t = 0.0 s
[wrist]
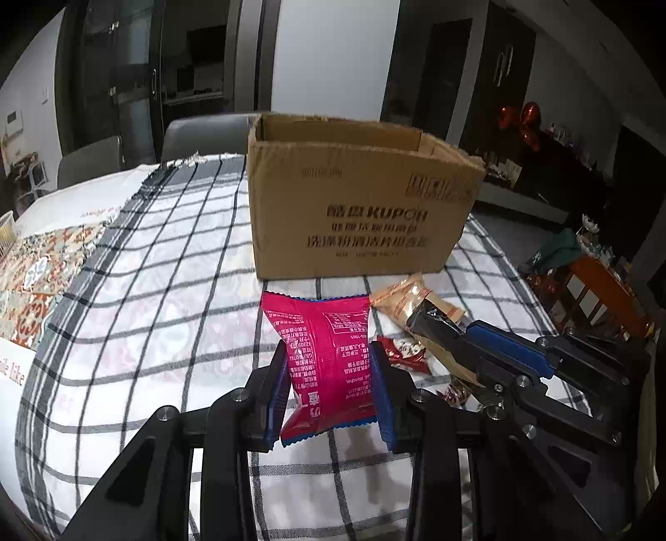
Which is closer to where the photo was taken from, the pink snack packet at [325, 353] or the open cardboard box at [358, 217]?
The pink snack packet.
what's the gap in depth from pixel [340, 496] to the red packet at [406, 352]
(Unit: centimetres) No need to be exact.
7 cm.
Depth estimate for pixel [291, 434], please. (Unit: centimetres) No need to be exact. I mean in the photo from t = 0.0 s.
11 cm.
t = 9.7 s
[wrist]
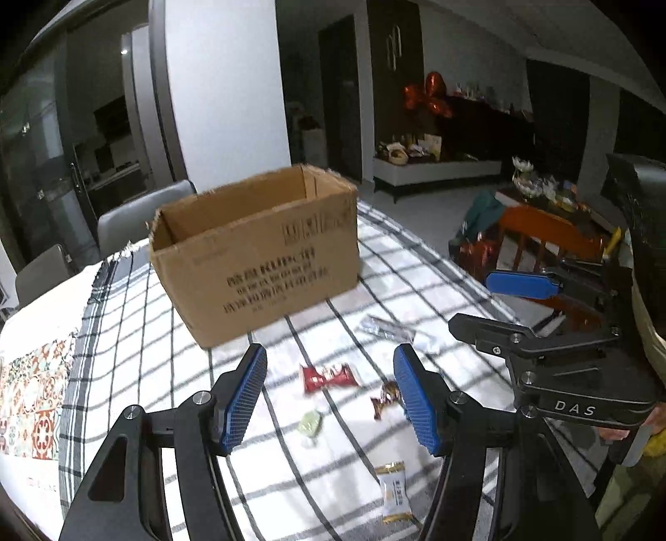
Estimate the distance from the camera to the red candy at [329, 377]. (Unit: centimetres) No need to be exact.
24 cm.
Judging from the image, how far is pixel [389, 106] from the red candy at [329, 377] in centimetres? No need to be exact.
263 cm.
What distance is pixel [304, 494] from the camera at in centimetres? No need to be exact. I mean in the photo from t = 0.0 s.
13 cm.
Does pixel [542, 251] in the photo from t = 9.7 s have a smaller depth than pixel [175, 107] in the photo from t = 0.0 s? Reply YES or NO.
YES.
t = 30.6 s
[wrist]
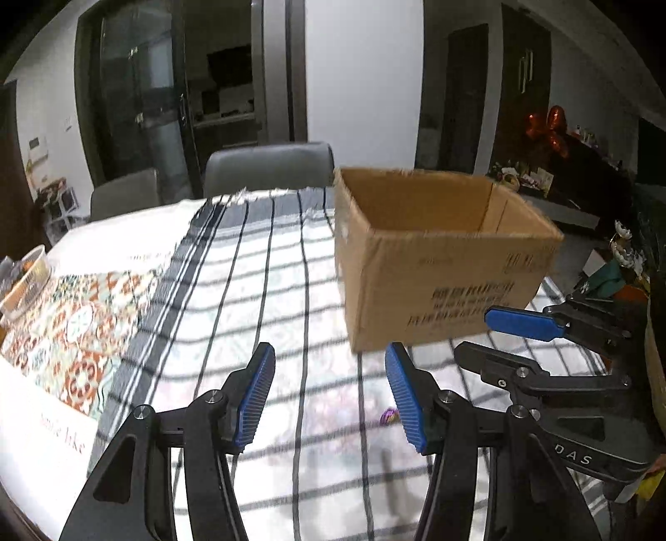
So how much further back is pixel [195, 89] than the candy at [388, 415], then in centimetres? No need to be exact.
222 cm.
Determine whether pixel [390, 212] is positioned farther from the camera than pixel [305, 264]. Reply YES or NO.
NO.
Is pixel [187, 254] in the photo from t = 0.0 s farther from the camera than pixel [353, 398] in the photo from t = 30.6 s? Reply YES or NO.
YES.
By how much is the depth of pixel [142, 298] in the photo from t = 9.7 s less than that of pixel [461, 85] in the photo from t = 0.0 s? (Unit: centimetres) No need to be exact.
133 cm.
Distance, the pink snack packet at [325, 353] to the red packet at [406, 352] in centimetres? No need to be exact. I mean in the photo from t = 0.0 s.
13 cm.
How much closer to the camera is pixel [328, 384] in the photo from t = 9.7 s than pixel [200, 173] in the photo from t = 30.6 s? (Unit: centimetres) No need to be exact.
110 cm.
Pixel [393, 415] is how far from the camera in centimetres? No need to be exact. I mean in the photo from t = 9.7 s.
22 cm.
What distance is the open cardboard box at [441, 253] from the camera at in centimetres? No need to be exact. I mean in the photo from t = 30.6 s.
18 cm.
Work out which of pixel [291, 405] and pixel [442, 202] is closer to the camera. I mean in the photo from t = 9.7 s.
Pixel [291, 405].
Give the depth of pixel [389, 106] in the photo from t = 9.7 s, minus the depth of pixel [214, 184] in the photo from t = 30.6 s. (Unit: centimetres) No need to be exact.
141 cm.
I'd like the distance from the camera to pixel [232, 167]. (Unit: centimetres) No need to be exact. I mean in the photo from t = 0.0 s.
51 cm.
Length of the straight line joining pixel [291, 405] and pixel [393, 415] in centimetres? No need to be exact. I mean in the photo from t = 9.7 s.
10 cm.
